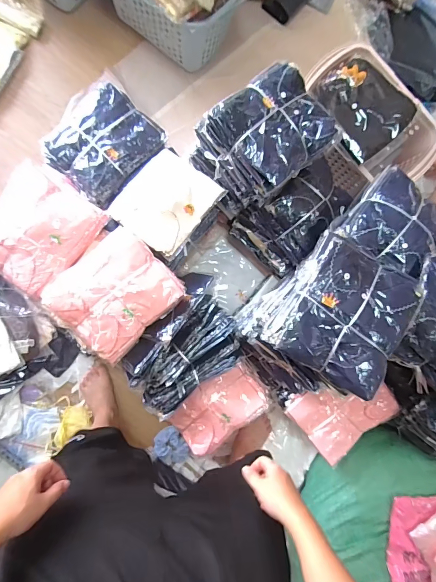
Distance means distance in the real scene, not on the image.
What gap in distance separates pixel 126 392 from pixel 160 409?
0.968 ft

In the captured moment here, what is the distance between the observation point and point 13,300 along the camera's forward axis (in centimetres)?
103.4

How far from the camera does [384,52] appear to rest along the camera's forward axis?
1.199m

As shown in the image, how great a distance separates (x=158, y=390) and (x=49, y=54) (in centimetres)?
118.5

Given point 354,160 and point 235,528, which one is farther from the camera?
point 354,160

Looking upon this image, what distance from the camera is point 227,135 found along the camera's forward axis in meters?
0.775

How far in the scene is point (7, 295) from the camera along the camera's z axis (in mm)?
1016

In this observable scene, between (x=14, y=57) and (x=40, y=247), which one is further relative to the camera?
(x=14, y=57)

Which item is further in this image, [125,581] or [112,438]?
[112,438]

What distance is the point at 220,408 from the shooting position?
1000mm

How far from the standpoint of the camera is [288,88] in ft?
2.623

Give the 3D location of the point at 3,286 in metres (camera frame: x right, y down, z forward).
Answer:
(-0.643, -0.013, 1.004)

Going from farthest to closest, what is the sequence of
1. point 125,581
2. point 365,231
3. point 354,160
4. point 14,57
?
point 14,57 > point 354,160 > point 365,231 > point 125,581

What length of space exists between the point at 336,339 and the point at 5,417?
1.016m

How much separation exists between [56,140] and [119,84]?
1.238 ft

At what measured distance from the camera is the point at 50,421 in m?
1.092

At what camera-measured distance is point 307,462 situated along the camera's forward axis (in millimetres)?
1165

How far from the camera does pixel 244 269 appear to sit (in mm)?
1174

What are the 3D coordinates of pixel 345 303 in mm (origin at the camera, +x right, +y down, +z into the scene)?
(255, 25, 670)

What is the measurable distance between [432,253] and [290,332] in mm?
430

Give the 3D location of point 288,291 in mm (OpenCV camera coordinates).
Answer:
(157, 1, 748)

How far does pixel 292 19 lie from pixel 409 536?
5.838 ft

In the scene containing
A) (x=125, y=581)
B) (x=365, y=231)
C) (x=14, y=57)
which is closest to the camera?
(x=125, y=581)
